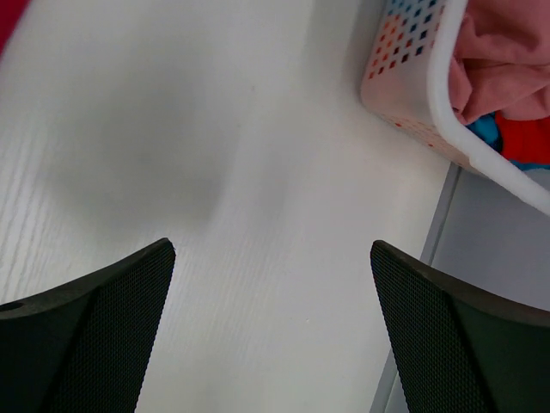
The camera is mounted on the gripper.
Operator: from the fingertips, is the red cloth at [526, 141] under 47 centimetres away
(Y/N)
Robot: Y
